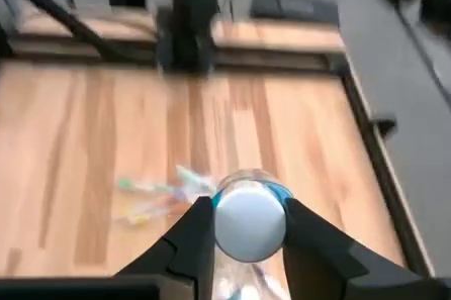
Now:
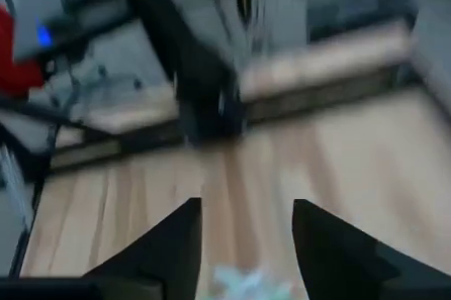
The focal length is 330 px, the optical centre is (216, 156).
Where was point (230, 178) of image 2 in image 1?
[192, 104]
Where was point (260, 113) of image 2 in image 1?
[224, 60]
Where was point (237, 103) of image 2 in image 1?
[211, 45]
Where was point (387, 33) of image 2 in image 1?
[328, 30]
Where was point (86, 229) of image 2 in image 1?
[52, 117]
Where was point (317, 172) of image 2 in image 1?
[260, 116]
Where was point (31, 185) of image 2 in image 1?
out of view
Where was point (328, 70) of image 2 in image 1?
[282, 43]
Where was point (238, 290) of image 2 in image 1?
[193, 185]
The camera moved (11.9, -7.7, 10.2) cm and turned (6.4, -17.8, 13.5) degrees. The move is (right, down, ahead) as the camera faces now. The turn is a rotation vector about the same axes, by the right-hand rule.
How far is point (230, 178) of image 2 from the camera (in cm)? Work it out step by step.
Same point in image 1: (192, 104)
Lens distortion: small
Without the rotation = (192, 104) rotated by (-6.4, 17.8, -13.5) degrees = (287, 135)
Parallax in x = 287 - 230 = 57 px
Pixels from centre = 287 - 216 = 71 px
Depth = (focal length · move right - pixels from centre · move ahead) / parallax = (330 · 11.9 - 71 · 10.2) / 57 = (3927 - 724.2) / 57 = 3202.8 / 57 = 56.2 cm
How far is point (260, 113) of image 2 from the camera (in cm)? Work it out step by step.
Same point in image 1: (224, 60)
Lens distortion: small
Without the rotation = (224, 60) rotated by (-6.4, 17.8, -13.5) degrees = (309, 84)
Parallax in x = 309 - 260 = 49 px
Pixels from centre = 309 - 216 = 93 px
Depth = (focal length · move right - pixels from centre · move ahead) / parallax = (330 · 11.9 - 93 · 10.2) / 49 = (3927 - 948.6) / 49 = 2978.4 / 49 = 60.8 cm
